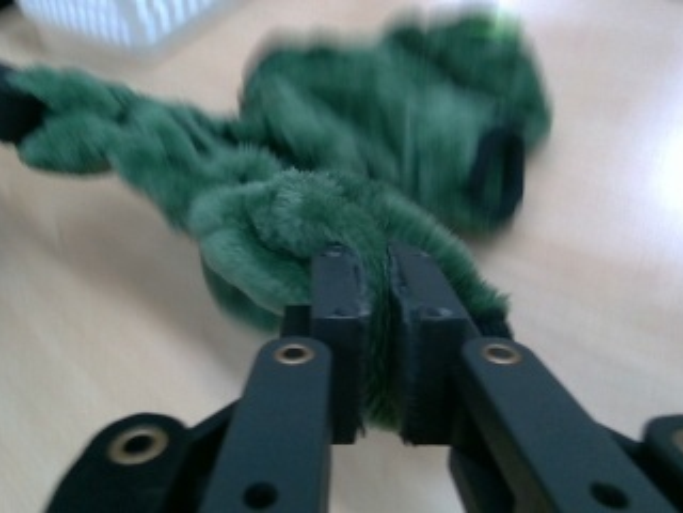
Comparing the spot at (242, 122) and the spot at (263, 30), the smaller distance from the camera belongs to the spot at (242, 122).
Measured from the camera, the spot at (487, 39) is 26.6 centimetres away.
Comparing the spot at (107, 281) with the spot at (248, 22), the object at greater depth is the spot at (248, 22).
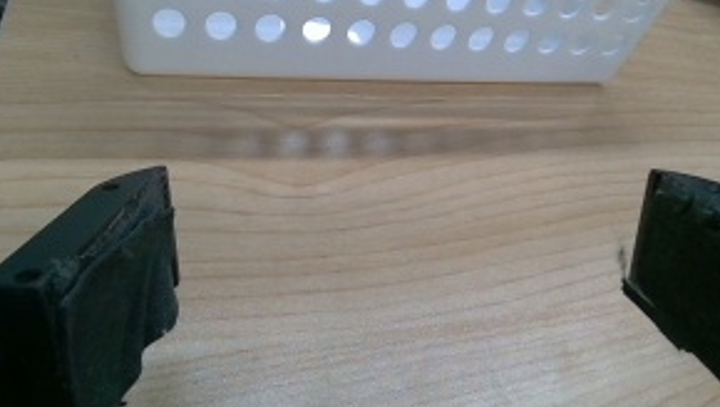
Comparing the spot at (440, 68) and the spot at (256, 209), the smaller distance from the camera belongs to the spot at (256, 209).
Measured from the camera, the spot at (393, 122) is 18.2 centimetres away.
Comparing the spot at (366, 155) with the spot at (577, 331), the object at greater depth is the spot at (366, 155).
